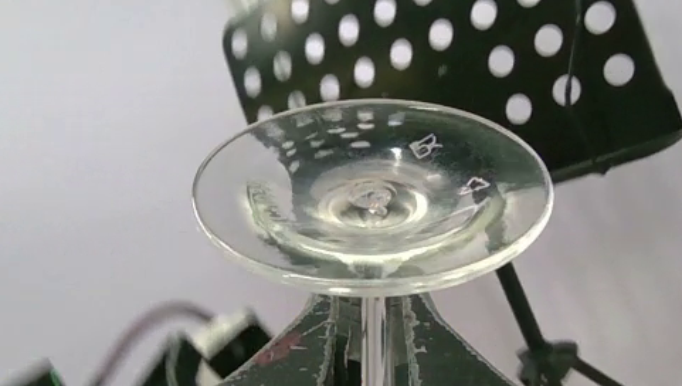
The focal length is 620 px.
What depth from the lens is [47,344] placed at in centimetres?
76.2

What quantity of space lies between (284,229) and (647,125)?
41.6cm

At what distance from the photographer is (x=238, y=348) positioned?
395 mm

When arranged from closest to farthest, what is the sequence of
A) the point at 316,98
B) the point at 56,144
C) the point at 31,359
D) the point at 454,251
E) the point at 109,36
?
1. the point at 454,251
2. the point at 316,98
3. the point at 31,359
4. the point at 56,144
5. the point at 109,36

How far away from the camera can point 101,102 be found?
858mm

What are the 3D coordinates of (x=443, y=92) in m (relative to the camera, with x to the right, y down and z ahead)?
(0.092, -0.089, 0.541)

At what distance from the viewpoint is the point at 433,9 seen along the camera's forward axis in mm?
532

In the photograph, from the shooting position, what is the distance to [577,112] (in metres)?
0.47

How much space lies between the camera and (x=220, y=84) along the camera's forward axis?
3.156ft

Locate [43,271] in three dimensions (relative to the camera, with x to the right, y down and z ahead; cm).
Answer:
(-36.1, 9.6, 77.8)

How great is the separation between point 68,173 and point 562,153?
2.046 ft

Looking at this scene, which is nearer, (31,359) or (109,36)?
(31,359)

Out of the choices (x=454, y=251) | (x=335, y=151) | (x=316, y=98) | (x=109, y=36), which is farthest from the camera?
(x=109, y=36)

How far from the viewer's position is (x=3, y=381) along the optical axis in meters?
0.73

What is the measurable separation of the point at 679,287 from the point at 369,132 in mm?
642

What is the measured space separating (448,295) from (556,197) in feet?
0.91

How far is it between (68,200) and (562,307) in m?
0.65

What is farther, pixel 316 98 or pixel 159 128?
pixel 159 128

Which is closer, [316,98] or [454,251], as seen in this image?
[454,251]

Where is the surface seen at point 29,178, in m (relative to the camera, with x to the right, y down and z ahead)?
(-0.384, -0.019, 0.791)

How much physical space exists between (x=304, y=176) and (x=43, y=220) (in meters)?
0.76

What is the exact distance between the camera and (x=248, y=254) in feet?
0.35

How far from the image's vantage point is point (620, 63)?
452 mm
